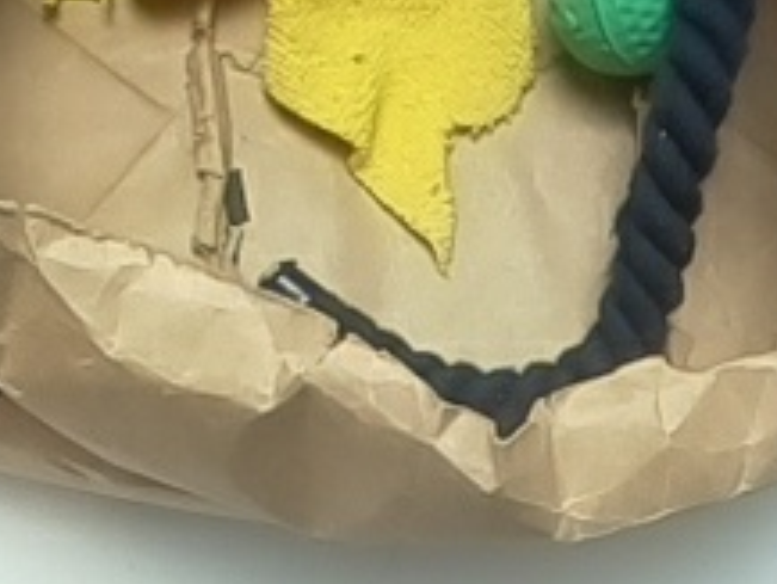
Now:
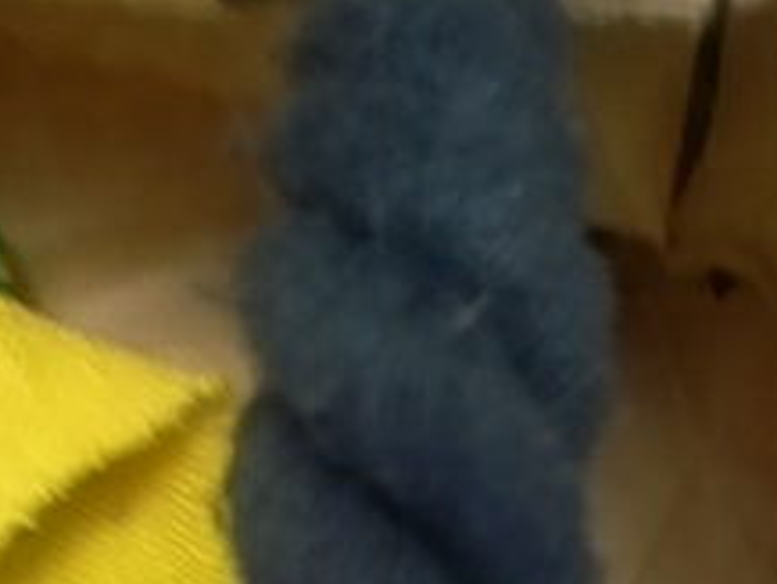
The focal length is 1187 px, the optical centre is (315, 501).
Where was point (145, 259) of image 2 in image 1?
out of view
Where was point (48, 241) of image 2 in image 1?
out of view
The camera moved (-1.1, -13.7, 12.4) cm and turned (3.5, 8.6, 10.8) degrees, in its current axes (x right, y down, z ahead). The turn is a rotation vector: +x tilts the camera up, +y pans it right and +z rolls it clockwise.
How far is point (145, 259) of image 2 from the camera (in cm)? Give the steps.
Same point in image 1: out of view, so can't triangulate
Estimated depth ≈ 18.9 cm
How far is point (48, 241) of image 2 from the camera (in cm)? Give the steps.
Same point in image 1: out of view, so can't triangulate
Estimated depth ≈ 18.2 cm
